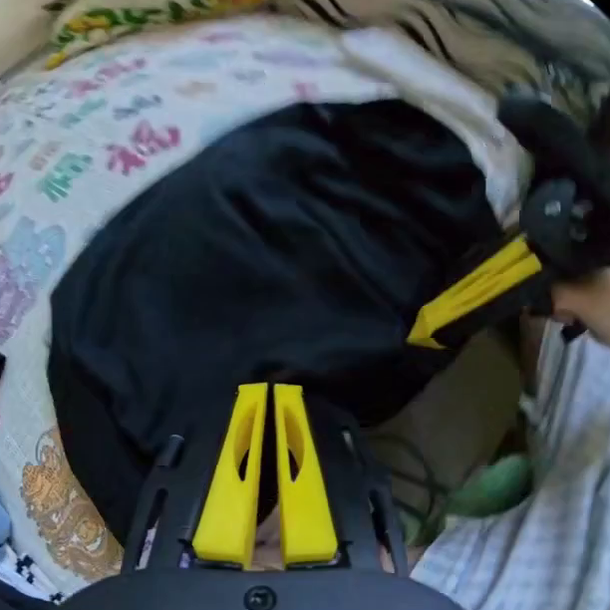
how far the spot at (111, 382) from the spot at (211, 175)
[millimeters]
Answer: 233 mm.
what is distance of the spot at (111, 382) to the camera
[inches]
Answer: 7.9 in.
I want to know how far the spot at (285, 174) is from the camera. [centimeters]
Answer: 30.5 cm.
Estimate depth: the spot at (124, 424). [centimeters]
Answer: 19.0 cm.
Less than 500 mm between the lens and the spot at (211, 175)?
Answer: Yes.
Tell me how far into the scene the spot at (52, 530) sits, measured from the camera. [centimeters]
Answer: 14.3 cm.
